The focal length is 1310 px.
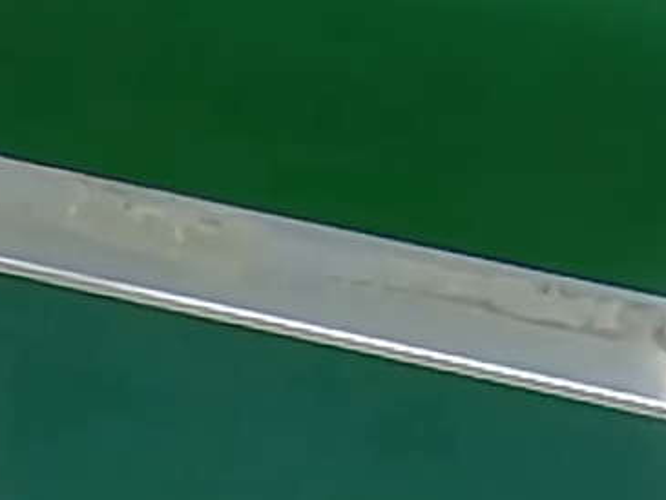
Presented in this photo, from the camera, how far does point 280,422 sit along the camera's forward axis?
1.249 ft

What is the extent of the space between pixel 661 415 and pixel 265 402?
0.110 m

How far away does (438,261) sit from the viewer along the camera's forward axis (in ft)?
1.360

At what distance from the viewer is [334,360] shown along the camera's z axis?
1.274 feet

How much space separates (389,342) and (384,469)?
0.037m

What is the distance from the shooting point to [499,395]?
391 mm

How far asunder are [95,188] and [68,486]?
3.83 inches

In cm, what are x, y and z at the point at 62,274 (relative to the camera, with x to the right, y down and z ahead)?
(-8.0, 0.7, 38.8)

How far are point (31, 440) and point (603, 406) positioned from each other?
0.527ft

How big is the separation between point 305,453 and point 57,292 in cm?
8.7

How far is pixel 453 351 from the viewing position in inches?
15.54

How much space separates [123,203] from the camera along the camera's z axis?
1.324 ft

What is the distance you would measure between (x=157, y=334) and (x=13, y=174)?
73mm

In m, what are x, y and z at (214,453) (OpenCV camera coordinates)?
(-0.034, 0.058, 0.374)

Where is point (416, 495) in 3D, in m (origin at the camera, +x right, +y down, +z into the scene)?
(0.024, 0.071, 0.383)

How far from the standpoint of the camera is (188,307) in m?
0.385

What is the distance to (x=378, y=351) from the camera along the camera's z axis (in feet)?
1.282

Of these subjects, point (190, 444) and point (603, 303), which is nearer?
point (190, 444)

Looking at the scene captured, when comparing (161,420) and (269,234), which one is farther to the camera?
(269,234)

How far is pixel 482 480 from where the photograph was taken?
384 millimetres
